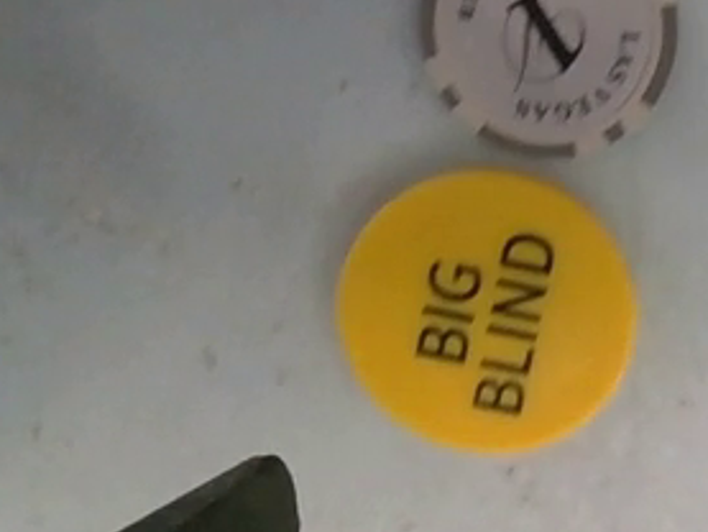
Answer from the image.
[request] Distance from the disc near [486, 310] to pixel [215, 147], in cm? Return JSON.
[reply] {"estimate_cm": 5.1}
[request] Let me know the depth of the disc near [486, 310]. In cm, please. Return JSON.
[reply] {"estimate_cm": 18.4}
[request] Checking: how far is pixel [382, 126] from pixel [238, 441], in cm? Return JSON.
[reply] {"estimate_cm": 6.4}
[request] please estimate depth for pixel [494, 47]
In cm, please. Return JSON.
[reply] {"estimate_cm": 17.4}
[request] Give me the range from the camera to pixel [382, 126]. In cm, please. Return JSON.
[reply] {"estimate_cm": 18.4}
